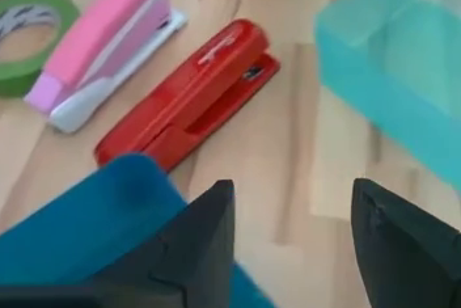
- gripper to the red stapler at [190, 95]: go left or go right?
- left
- how much further forward from the gripper tips to the red stapler at [190, 95]
[centimetres]
- 20.6cm
